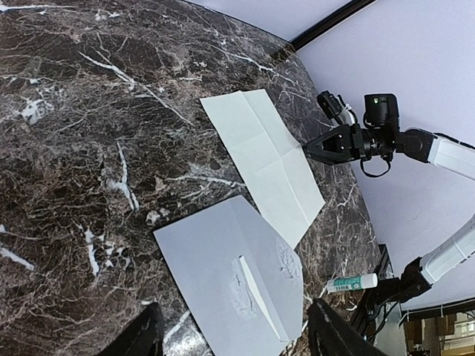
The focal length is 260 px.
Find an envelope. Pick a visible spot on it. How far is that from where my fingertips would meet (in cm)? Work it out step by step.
Where the fingertips would meet: pixel (237, 314), depth: about 9.2 cm
Envelope: pixel (268, 156), depth: about 40.2 cm
Ahead = object depth - fingertip depth = 40.2 - 9.2 = 31.0 cm
Right of the fingertips: about 5.7 cm
Down from the fingertips: about -9.1 cm
Straight-line distance = sqrt(ahead^2 + right^2 + down^2) = sqrt(31.0^2 + 5.7^2 + (-9.1)^2) = 32.8 cm
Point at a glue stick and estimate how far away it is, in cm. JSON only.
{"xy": [367, 281], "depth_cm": 34.6}
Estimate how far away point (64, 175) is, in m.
0.19
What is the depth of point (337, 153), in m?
0.43
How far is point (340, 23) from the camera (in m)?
0.66
